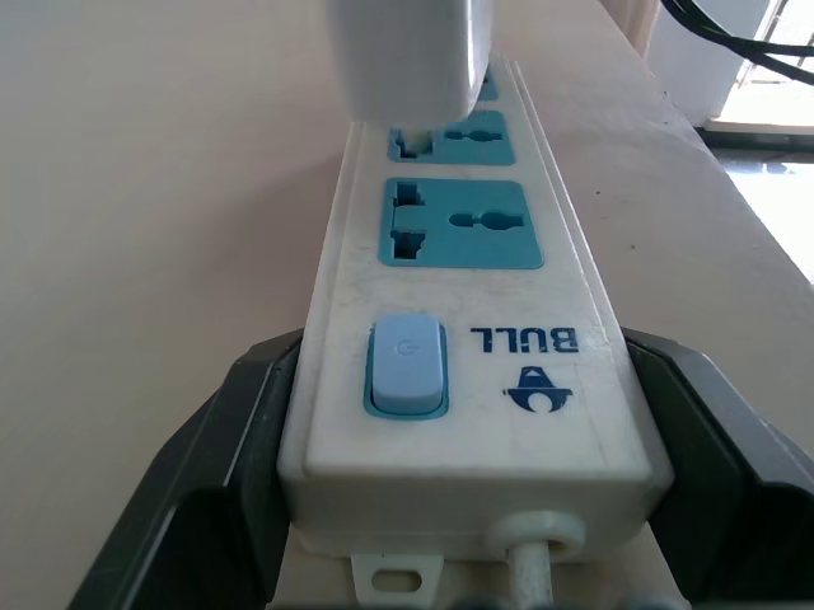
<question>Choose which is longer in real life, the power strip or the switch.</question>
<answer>the power strip</answer>
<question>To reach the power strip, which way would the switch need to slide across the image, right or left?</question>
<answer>right</answer>
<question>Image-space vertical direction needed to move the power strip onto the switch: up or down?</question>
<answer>up</answer>
